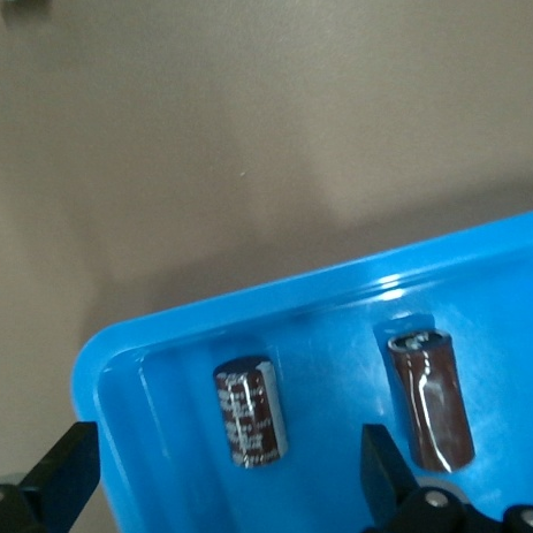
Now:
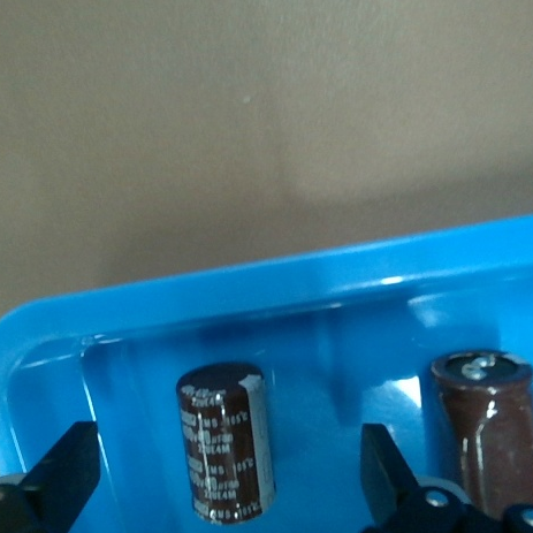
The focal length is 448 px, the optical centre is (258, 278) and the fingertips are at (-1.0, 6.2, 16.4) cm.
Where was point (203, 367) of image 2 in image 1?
[229, 360]
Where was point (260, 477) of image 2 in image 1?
[276, 431]
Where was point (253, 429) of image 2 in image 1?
[268, 398]
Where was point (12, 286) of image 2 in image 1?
[93, 319]
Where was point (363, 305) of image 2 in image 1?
[336, 307]
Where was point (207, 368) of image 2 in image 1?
[233, 361]
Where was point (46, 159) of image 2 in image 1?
[106, 226]
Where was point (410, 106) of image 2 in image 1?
[353, 169]
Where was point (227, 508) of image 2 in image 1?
[255, 454]
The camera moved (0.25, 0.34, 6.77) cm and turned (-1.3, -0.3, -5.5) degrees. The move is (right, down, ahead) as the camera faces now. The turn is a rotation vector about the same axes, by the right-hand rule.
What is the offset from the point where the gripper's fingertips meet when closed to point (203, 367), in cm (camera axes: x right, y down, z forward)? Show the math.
Same point in image 1: (229, 360)
Lens distortion: small
Corrected for the turn = (229, 360) rotated by (1.3, 0.3, 5.5) degrees = (224, 346)
Shift in x = 224 - 203 = 21 px
Pixels from centre = 224 - 258 = -34 px
Depth = (focal length · move right - pixels from centre · move ahead) / shift = (448 · 0.25 - (-34) · 6.77) / 21 = (112 - (-230.18)) / 21 = 342.18 / 21 = 16.3 cm
Right of the camera = (x - centre x) · depth / focal length = (203 - 258) · 16.3 / 448 = -2.0 cm
Down from the camera = (y - centre y) · depth / focal length = (367 - 278) · 16.3 / 448 = 3.2 cm
From the fingertips = (right, down, depth) - fingertips = (-2.0, 3.2, 16.3) - (-1.0, 6.2, 16.4) = (-1.0, -3.0, -0.1) cm
Between the fingers? no
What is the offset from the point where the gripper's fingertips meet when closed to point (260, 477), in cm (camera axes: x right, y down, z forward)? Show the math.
Same point in image 1: (276, 431)
Lens distortion: small
Corrected for the turn = (276, 431) rotated by (1.3, 0.3, 5.5) degrees = (264, 421)
Shift in y = 421 - 477 = -56 px
Pixels from centre = 421 - 278 = 143 px
Depth = (focal length · move down - pixels from centre · move ahead) / shift = (448 · 0.34 - 143 · 6.77) / (-56) = (152.32 - 968.11) / (-56) = -815.79 / (-56) = 14.6 cm
Right of the camera = (x - centre x) · depth / focal length = (260 - 258) · 14.6 / 448 = 0.1 cm
Down from the camera = (y - centre y) · depth / focal length = (477 - 278) · 14.6 / 448 = 6.5 cm
From the fingertips = (right, down, depth) - fingertips = (0.1, 6.5, 14.6) - (-1.0, 6.2, 16.4) = (1.1, 0.3, -1.8) cm
Between the fingers? yes
